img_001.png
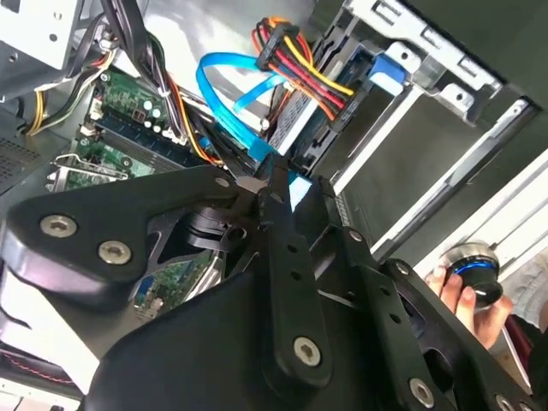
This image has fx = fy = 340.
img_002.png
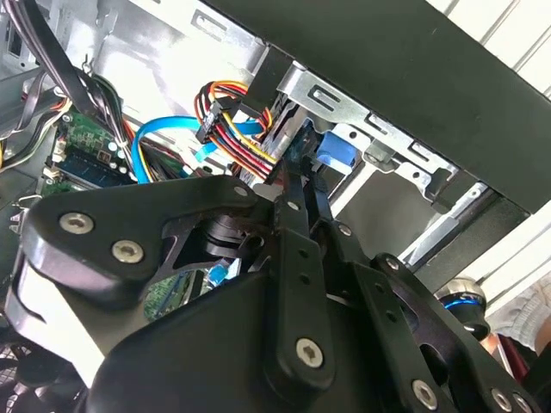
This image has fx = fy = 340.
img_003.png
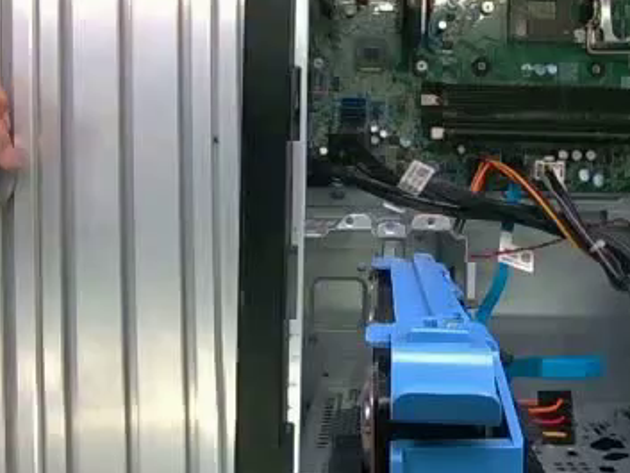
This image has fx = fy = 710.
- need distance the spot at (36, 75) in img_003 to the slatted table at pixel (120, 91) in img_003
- 5.7 cm
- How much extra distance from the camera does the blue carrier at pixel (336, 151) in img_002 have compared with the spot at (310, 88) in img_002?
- 2.4 cm
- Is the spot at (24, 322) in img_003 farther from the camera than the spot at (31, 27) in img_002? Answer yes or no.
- yes
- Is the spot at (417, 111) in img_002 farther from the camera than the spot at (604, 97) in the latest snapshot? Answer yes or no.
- no
